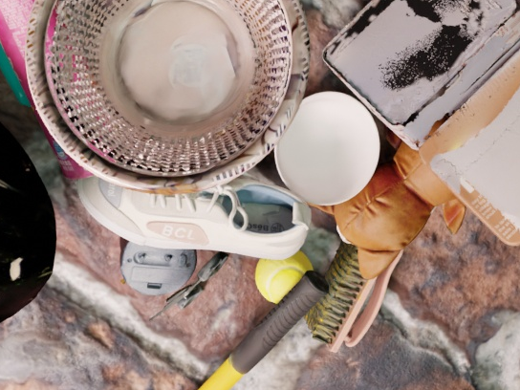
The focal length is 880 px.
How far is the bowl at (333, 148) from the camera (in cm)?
93.1
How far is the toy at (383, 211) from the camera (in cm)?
95.5
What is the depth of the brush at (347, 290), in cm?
101.5
